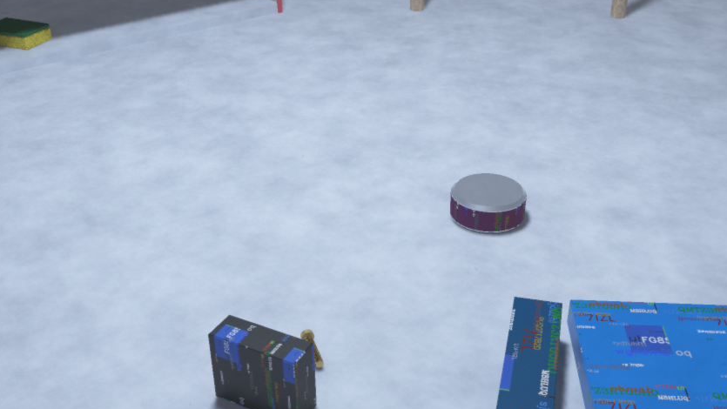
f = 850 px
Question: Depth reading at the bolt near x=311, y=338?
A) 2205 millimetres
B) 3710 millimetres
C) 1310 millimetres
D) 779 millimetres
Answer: D

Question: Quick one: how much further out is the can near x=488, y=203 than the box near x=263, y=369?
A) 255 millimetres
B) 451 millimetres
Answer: A

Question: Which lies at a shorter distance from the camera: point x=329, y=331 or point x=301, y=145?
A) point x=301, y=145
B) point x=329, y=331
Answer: B

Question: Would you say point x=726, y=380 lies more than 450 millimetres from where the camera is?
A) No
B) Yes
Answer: B

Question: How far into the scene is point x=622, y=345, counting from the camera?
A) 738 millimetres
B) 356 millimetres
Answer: A

